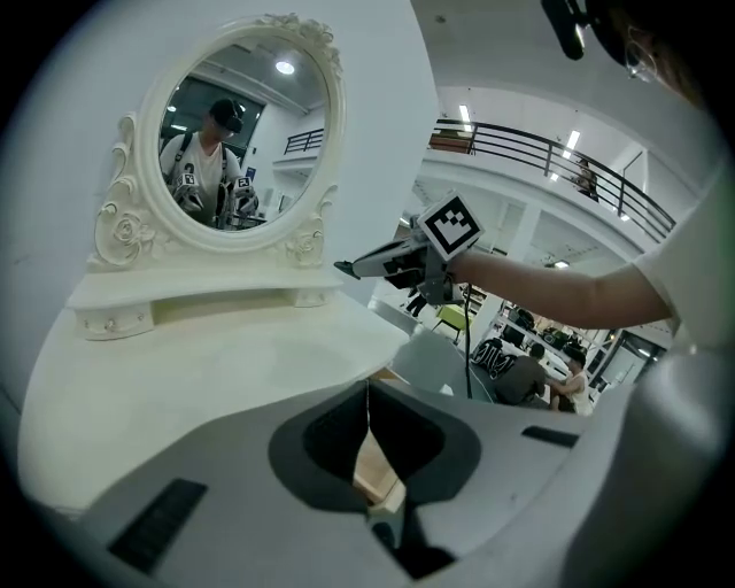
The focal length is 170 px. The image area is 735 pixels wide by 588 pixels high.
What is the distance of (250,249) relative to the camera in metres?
0.431

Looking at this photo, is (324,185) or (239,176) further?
(324,185)

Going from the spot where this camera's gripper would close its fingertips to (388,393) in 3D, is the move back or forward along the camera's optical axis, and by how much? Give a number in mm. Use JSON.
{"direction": "back", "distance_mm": 23}

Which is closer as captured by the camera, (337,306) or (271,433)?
(271,433)

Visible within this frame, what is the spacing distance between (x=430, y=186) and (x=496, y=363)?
373.2 cm

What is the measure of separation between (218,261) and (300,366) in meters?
0.352

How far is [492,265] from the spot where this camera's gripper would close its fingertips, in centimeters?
22.9

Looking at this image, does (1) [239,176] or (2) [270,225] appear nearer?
(1) [239,176]

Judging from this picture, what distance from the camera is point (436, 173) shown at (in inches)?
99.62

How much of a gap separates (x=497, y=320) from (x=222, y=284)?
2.994 metres

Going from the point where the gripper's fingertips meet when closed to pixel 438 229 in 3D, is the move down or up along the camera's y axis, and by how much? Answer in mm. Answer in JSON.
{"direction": "up", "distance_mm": 133}

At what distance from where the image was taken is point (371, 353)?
46.3cm

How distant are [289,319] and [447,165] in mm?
3381

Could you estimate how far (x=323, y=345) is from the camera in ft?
1.400

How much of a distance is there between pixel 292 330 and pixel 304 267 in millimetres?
270

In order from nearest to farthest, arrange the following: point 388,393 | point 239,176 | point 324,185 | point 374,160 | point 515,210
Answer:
point 388,393
point 239,176
point 324,185
point 374,160
point 515,210

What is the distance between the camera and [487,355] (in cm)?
199.9

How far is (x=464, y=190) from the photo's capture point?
8.495ft

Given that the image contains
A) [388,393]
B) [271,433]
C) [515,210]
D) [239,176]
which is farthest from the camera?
[515,210]

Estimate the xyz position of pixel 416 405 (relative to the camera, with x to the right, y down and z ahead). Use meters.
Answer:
(0.024, 0.052, 0.071)

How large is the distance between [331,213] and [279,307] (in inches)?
14.73

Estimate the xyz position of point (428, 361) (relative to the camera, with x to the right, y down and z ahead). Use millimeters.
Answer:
(790, 817, 2004)

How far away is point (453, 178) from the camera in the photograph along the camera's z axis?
2.391 metres

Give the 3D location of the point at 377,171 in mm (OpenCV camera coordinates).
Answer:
(54, -554, 679)

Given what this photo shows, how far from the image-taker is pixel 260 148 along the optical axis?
1.122 feet

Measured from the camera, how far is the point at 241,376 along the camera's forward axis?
258mm

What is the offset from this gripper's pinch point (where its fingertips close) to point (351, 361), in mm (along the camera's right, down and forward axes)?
(-40, 108, 298)
